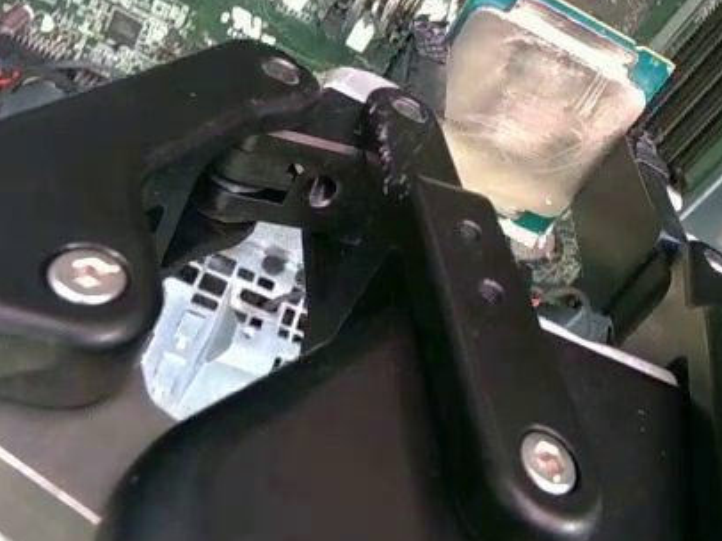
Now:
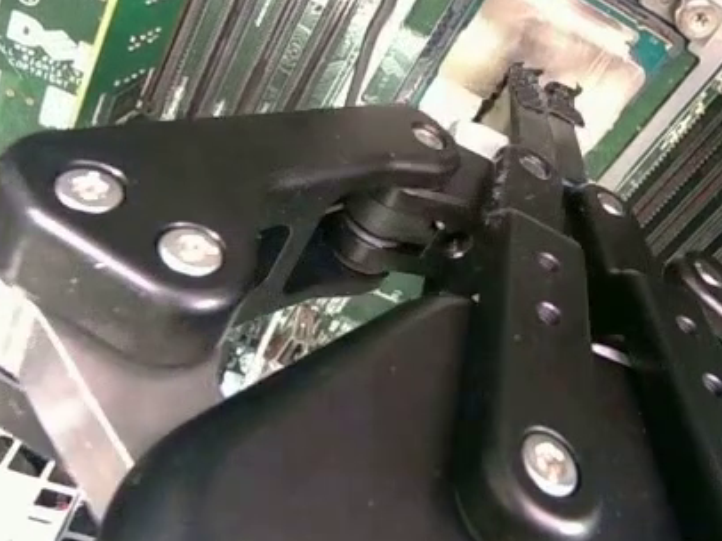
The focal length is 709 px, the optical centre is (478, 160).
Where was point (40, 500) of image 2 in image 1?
[195, 300]
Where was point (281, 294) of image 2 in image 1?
on the gripper
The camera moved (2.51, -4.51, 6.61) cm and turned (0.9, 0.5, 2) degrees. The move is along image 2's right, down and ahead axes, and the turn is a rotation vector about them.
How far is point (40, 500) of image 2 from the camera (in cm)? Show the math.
Same point in image 1: (195, 300)
Lens distortion: too large to triangulate
Depth by eye ≈ 23.3 cm
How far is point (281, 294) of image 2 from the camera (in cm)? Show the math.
Same point in image 1: it moves with the camera, so can't triangulate
Depth by eye ≈ 9.9 cm
